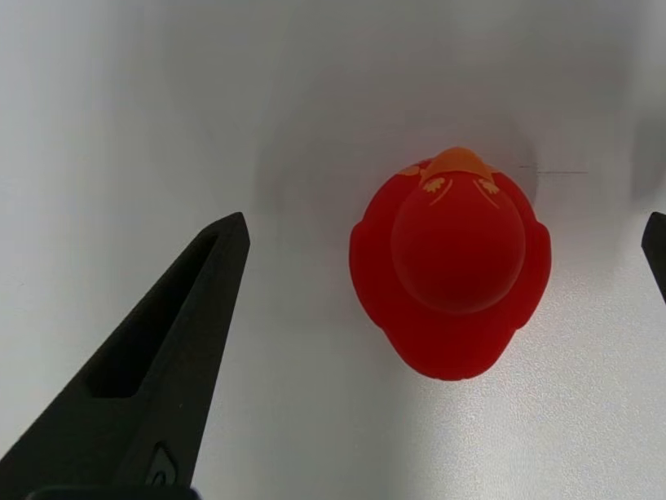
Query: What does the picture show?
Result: A red rubber duck with an orange beak is seen from above on a pale, plain surface, with dark gripper fingers on either side.
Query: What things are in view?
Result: A red toy duck, a pale surface and two dark gripper fingers are in view.
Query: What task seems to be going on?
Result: The gripper seems to be positioned to pick up or release a red toy duck.
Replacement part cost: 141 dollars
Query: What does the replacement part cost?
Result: The replacement part costs 141 dollars.
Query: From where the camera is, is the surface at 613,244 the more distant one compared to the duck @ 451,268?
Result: Yep
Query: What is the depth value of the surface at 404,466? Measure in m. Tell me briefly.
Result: The surface at 404,466 sits about 0.152 meters away.
